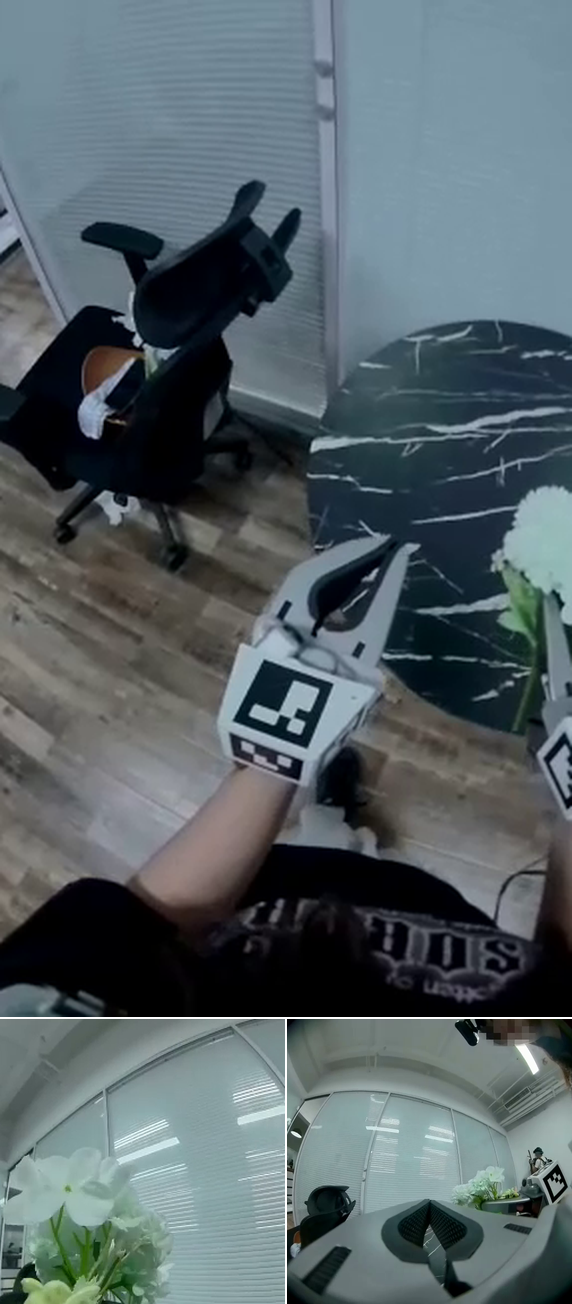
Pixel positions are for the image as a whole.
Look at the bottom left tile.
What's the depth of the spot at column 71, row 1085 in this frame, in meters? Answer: 1.814 meters.
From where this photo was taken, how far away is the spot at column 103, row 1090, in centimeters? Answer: 144.5 centimeters.
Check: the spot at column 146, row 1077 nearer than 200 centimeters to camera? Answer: Yes.
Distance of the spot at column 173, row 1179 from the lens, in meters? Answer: 0.885 meters.
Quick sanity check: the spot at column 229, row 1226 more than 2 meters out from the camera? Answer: No.
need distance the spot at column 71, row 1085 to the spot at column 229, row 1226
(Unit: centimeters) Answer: 193.4 centimeters.
